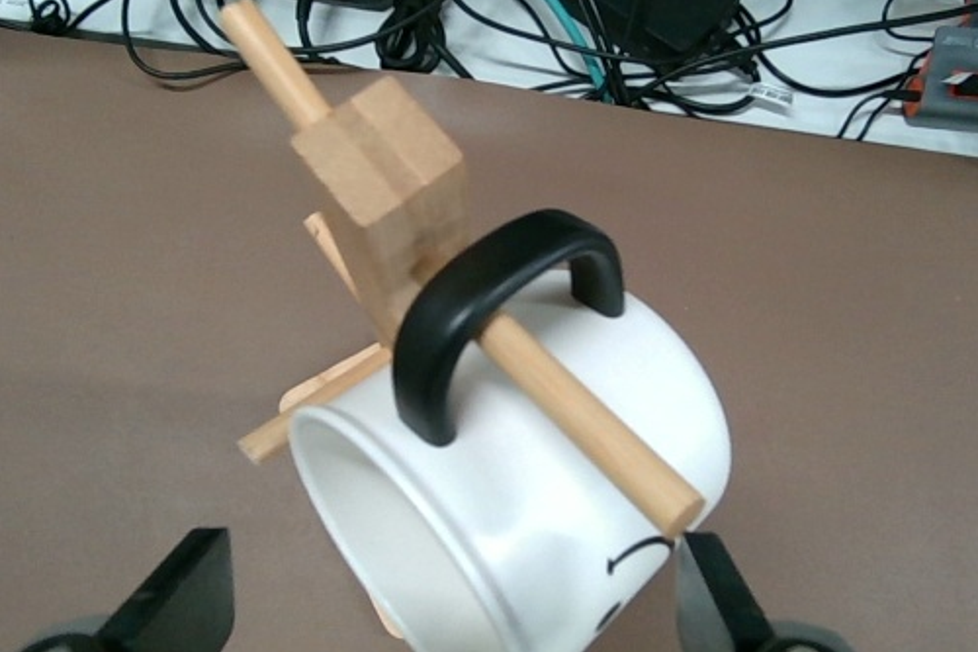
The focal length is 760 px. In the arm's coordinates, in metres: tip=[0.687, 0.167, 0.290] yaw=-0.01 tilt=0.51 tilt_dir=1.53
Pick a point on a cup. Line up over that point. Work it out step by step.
Cup: at (536, 494)
Where the gripper would land: (455, 573)
Gap right in the picture ≈ 0.018 m
Gap up in the picture ≈ 0.016 m
Picture right, in the arm's axes = (cos(yaw), sin(yaw)) = (cos(-0.01), sin(-0.01)) = (1.000, -0.010)
Picture up, in the arm's axes = (-sin(yaw), cos(yaw)) = (0.010, 1.000)
Move = gap right * picture right + gap up * picture up = 0.018 * (1.000, -0.010) + 0.016 * (0.010, 1.000) = (0.018, 0.016) m
Target = tip + move = (0.687, 0.167) + (0.018, 0.016) = (0.705, 0.183) m
Distance to move = sqrt(0.018^2 + 0.016^2) = 0.024 m
Lined up already (within 0.02 m)? 0.024 >= 0.02, so no
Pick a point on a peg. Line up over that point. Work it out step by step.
Peg: at (579, 421)
Where the gripper would land: (455, 573)
Gap right in the picture ≈ 0.024 m
Gap up in the picture ≈ 0.023 m
Picture right, in the arm's axes = (cos(yaw), sin(yaw)) = (cos(-0.01), sin(-0.01)) = (1.000, -0.010)
Picture up, in the arm's axes = (-sin(yaw), cos(yaw)) = (0.010, 1.000)
Move = gap right * picture right + gap up * picture up = 0.024 * (1.000, -0.010) + 0.023 * (0.010, 1.000) = (0.024, 0.023) m
Target = tip + move = (0.687, 0.167) + (0.024, 0.023) = (0.711, 0.190) m
Distance to move = sqrt(0.024^2 + 0.023^2) = 0.033 m
Lined up already (within 0.02 m)? 0.033 >= 0.02, so no
